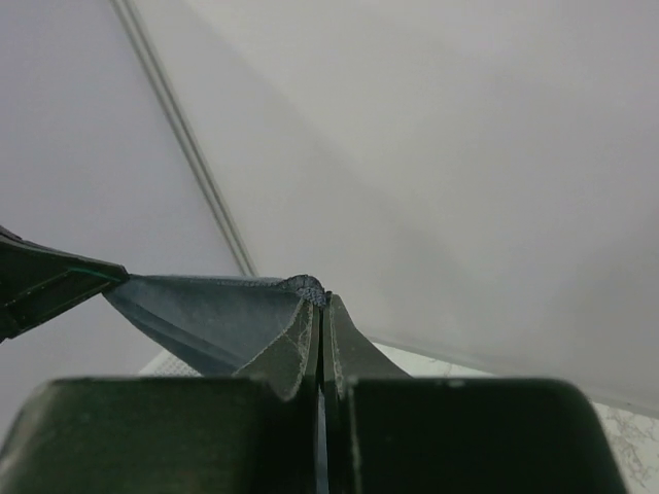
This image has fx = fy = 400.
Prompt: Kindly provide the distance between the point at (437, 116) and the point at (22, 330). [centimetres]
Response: 50.0 centimeters.

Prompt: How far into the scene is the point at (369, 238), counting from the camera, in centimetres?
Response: 73.1 centimeters.

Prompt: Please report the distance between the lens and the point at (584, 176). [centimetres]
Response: 47.0 centimeters.

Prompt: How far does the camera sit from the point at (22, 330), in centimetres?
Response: 28.9 centimeters.

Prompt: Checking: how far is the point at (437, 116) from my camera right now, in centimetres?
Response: 53.4 centimeters.

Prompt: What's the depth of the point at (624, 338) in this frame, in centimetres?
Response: 55.0 centimeters.

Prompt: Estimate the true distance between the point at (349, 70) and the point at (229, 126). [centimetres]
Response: 30.8 centimeters.

